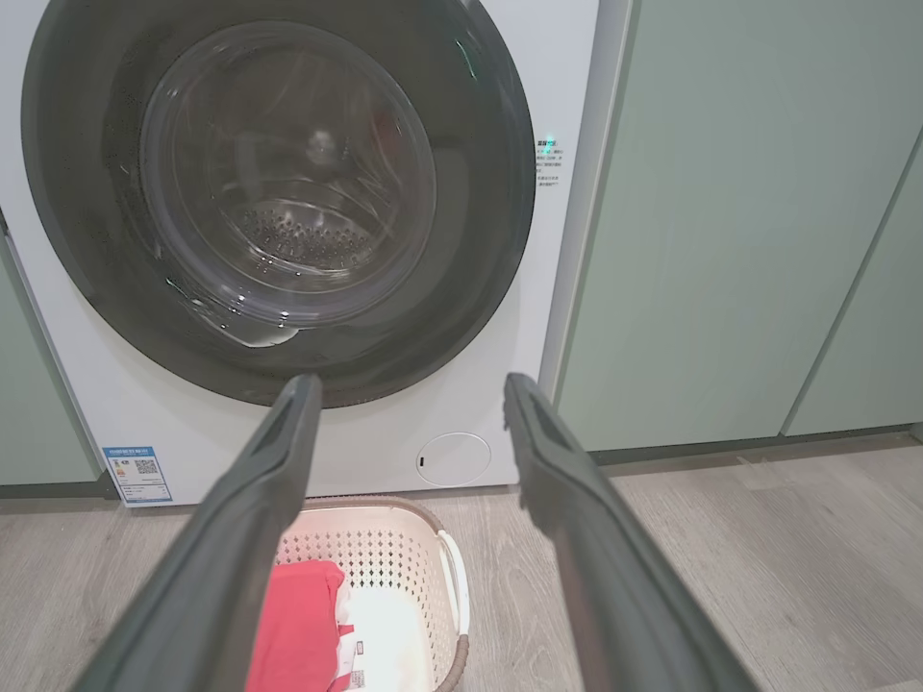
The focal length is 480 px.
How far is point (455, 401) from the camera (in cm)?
65.4
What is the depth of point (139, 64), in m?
0.419
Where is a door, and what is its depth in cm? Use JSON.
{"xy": [103, 193], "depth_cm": 46.1}
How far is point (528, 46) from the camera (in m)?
0.443
